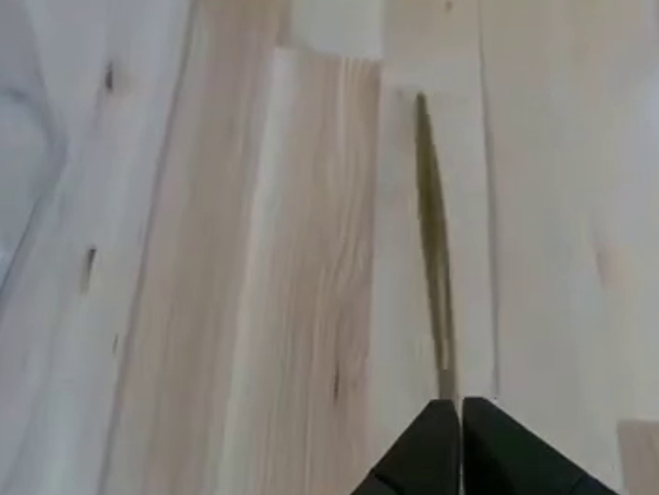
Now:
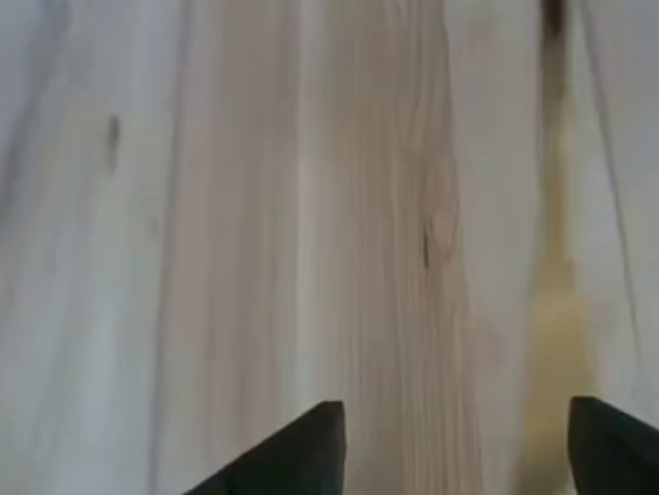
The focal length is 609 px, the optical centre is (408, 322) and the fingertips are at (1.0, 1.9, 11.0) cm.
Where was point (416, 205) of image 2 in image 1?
[333, 340]
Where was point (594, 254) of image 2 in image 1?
[472, 389]
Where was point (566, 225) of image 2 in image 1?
[454, 367]
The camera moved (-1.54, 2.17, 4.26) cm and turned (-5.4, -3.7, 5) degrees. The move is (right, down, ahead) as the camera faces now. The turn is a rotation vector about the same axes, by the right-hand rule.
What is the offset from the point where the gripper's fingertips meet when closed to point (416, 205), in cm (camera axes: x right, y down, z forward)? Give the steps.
Same point in image 1: (333, 340)
Lens distortion: small
With the camera's turn undone = (333, 340) rotated by (5.4, 3.7, -5) degrees = (372, 287)
Disparity in y = 287 - 205 = 82 px
Pixels from centre = 287 - 322 = -35 px
Depth = (focal length * move down - pixels from centre * move ahead) / disparity = (609 * 2.17 - (-35) * 4.26) / 82 = (1321.53 - (-149.1)) / 82 = 1470.63 / 82 = 17.9 cm
Right of the camera = (x - centre x) * depth / focal length = (416 - 408) * 17.9 / 609 = 0.2 cm
Down from the camera = (y - centre y) * depth / focal length = (205 - 322) * 17.9 / 609 = -3.4 cm
Offset = (right, down, depth) - fingertips = (0.2, -3.4, 17.9) - (1.0, 1.9, 11.0) = (-0.8, -5.3, 6.9) cm
Would closing now pinch that exact spot? no
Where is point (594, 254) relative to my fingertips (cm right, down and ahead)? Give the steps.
Same point in image 1: (472, 389)
Lens distortion: small
With the camera's turn undone = (472, 389) rotated by (5.4, 3.7, -5) degrees = (515, 324)
Disparity in x = 515 - 594 = -79 px
Pixels from centre = 515 - 408 = 107 px
Depth = (focal length * move right - pixels from centre * move ahead) / disparity = (609 * (-1.54) - 107 * 4.26) / (-79) = (-937.86 - 455.82) / (-79) = -1393.68 / (-79) = 17.6 cm
Right of the camera = (x - centre x) * depth / focal length = (594 - 408) * 17.6 / 609 = 5.4 cm
Down from the camera = (y - centre y) * depth / focal length = (254 - 322) * 17.6 / 609 = -2.0 cm
Offset = (right, down, depth) - fingertips = (5.4, -2.0, 17.6) - (1.0, 1.9, 11.0) = (4.4, -3.9, 6.6) cm
Would closing now pinch that exact spot? no
